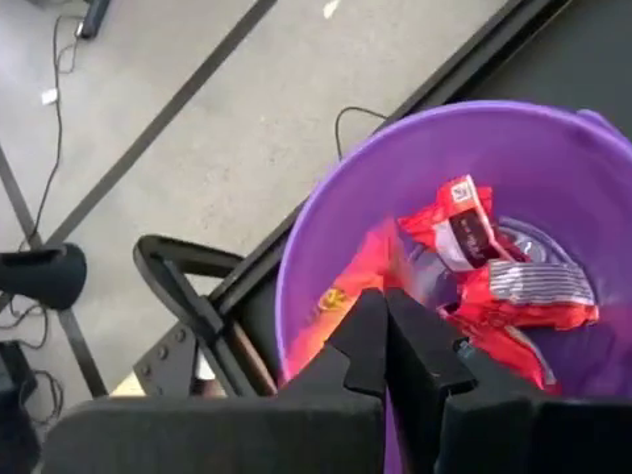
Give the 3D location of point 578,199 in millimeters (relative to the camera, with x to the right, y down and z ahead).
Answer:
(111, -16, 172)

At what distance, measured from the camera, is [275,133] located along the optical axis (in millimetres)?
1311

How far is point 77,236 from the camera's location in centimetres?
165.9

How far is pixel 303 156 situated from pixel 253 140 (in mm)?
195

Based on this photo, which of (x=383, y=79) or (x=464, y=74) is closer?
(x=464, y=74)

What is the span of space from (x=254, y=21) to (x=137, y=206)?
29.45 inches

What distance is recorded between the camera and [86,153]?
1.739 m

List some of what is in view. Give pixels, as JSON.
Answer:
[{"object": "red candy", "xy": [373, 269]}]

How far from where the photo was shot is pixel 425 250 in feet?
0.705

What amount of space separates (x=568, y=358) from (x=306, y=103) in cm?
117.3

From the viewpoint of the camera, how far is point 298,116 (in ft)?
4.213

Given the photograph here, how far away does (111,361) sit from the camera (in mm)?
1486

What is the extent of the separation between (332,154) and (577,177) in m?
1.070

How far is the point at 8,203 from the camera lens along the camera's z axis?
6.328ft

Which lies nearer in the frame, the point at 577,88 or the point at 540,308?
the point at 540,308

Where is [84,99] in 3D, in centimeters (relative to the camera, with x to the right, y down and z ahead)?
(-94.2, -56.3, 180.3)

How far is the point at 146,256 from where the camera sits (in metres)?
0.309
